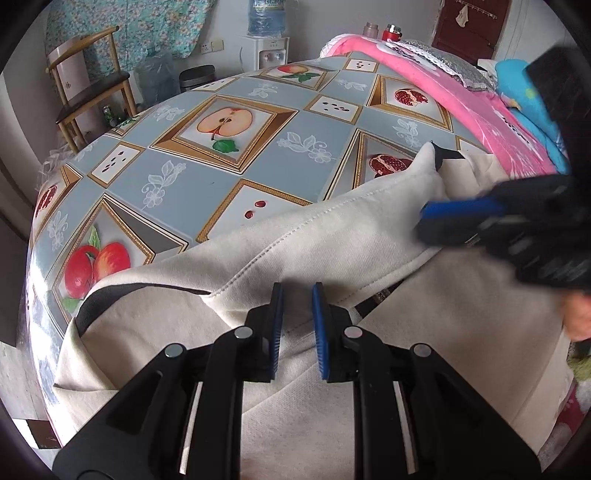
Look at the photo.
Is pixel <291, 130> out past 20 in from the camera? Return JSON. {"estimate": false}
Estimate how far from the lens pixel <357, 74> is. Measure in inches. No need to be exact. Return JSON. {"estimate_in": 13}
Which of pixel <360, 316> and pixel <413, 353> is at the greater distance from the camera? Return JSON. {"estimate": "pixel <360, 316>"}
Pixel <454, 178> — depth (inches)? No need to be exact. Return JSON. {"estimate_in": 8}
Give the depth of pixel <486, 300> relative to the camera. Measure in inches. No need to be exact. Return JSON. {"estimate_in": 5}
